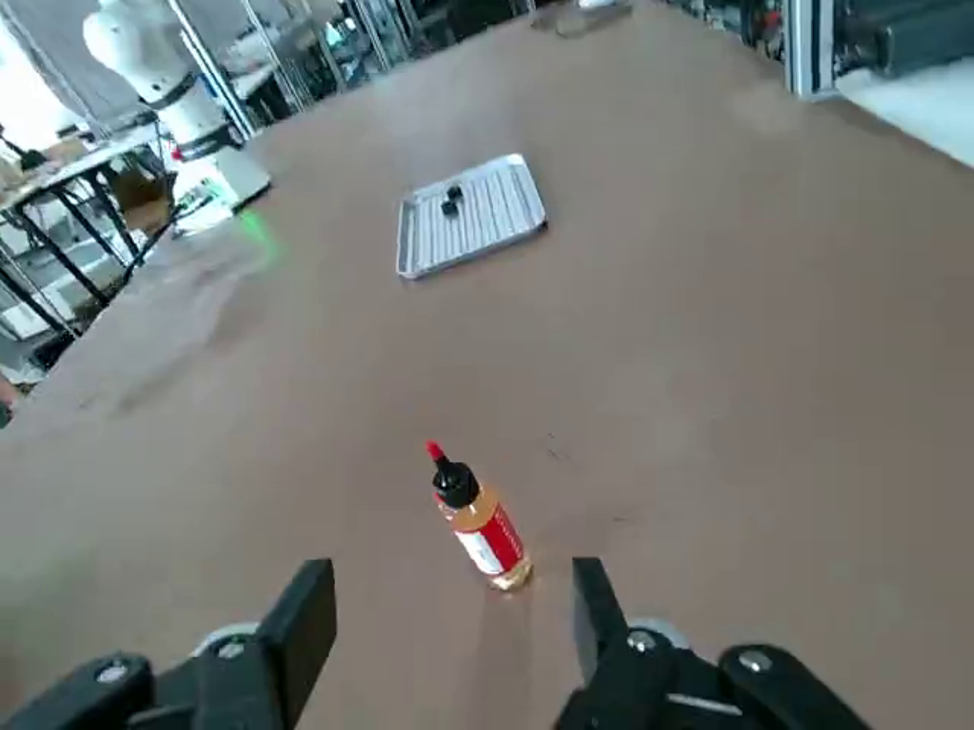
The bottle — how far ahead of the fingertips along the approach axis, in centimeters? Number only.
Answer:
17
